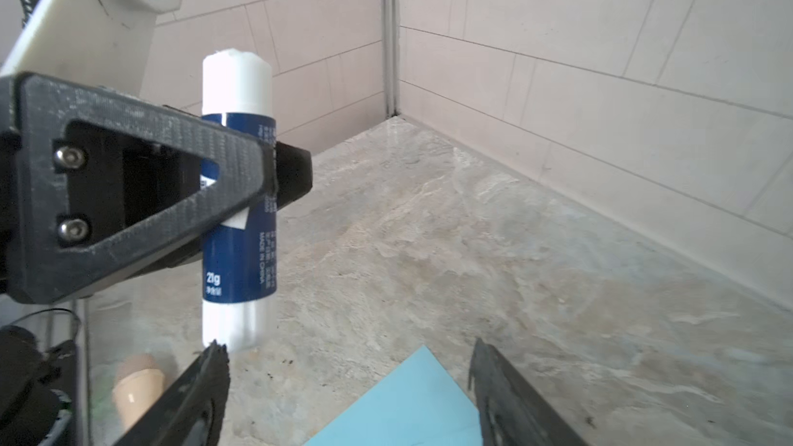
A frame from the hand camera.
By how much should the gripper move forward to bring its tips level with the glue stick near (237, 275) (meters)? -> 0.019
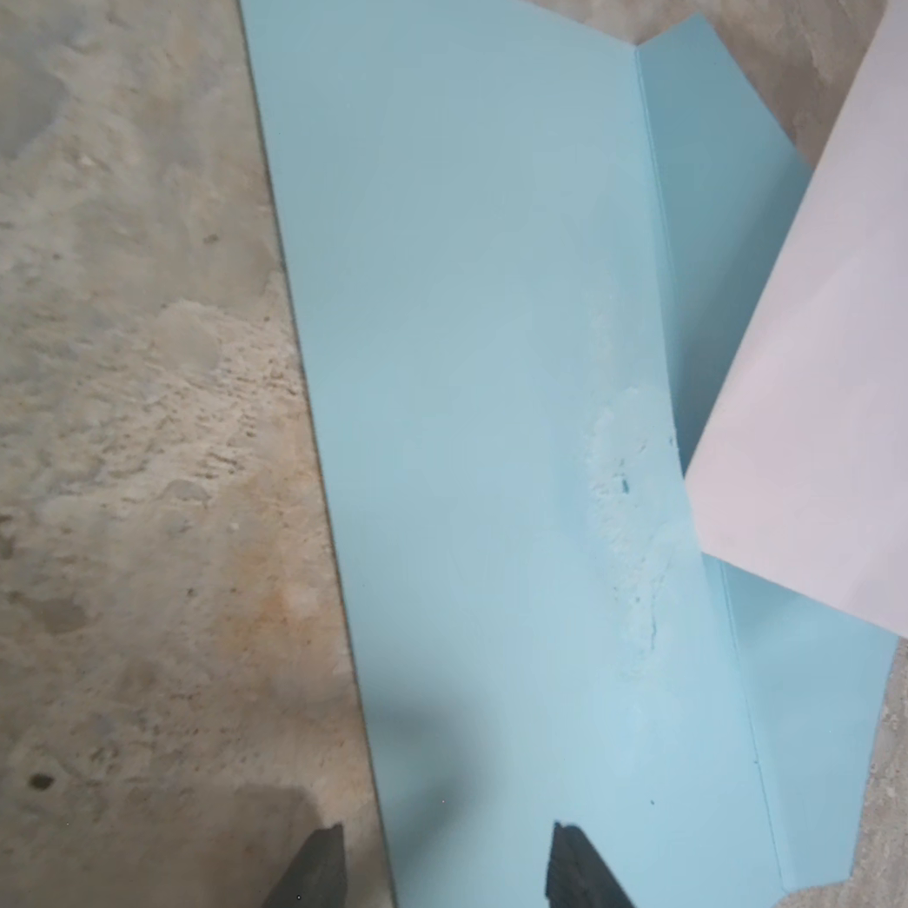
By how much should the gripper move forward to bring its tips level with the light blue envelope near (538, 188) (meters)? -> 0.094
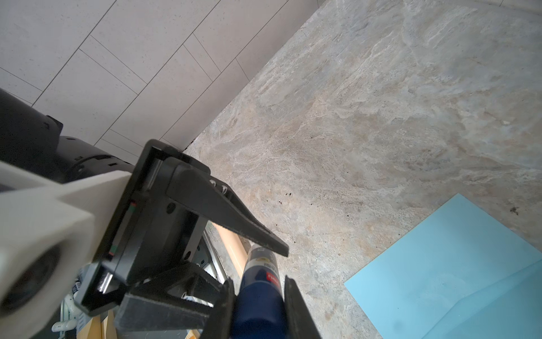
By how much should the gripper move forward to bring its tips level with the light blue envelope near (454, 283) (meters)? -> 0.112
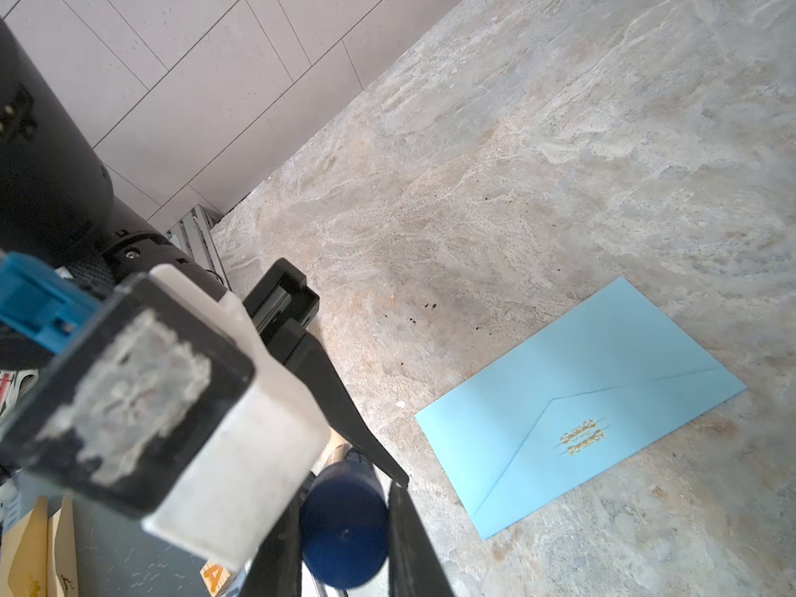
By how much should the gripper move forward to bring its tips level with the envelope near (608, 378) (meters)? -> 0.170
